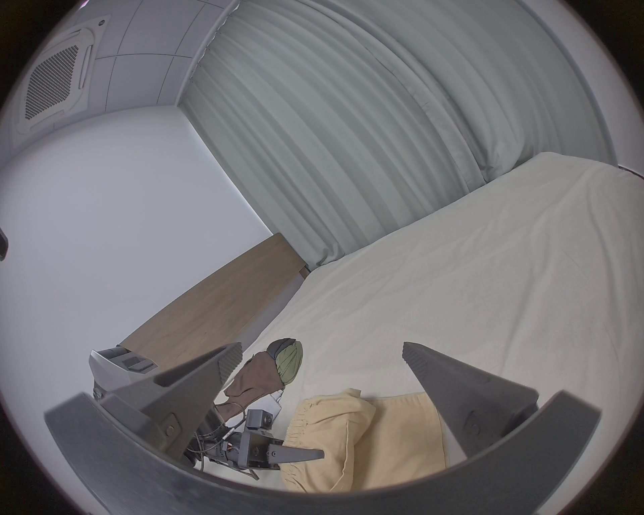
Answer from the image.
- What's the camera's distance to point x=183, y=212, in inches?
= 41.6
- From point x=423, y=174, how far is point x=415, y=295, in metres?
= 0.827
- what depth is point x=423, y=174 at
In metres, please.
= 0.902
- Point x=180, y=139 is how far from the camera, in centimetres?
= 118.8
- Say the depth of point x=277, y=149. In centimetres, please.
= 117.0
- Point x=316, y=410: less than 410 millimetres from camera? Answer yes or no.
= yes
